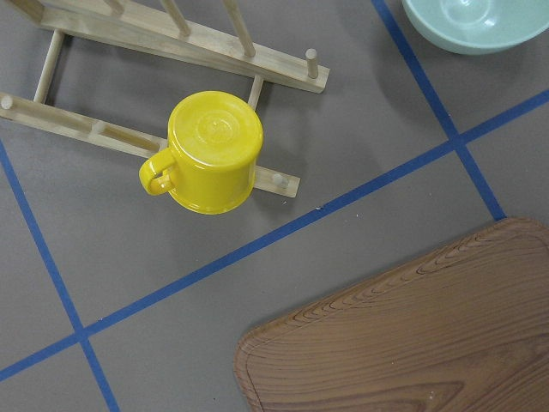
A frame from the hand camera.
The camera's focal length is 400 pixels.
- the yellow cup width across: 6.3 centimetres
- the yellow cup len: 9.4 centimetres
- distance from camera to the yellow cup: 26.4 centimetres
